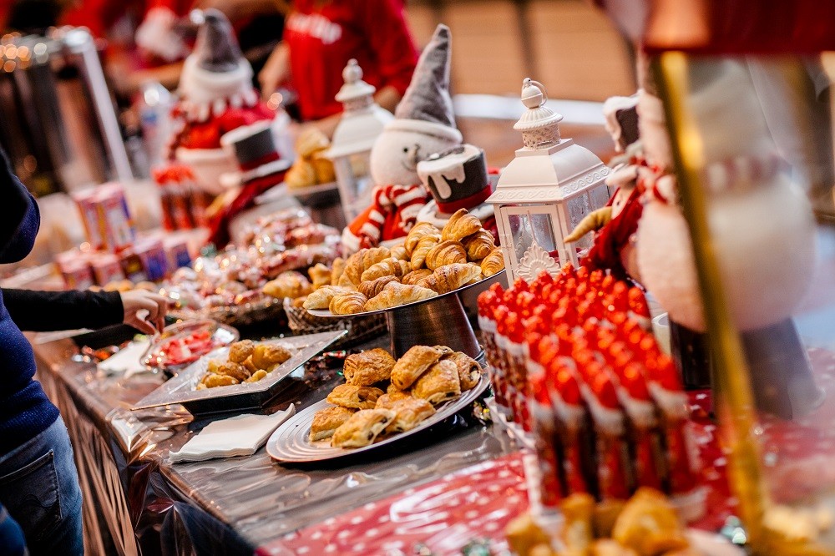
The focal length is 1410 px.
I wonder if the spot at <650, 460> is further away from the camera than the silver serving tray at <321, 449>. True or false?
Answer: False.
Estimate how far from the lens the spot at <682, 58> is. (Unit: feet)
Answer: 5.0
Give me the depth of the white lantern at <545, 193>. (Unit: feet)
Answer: 7.0
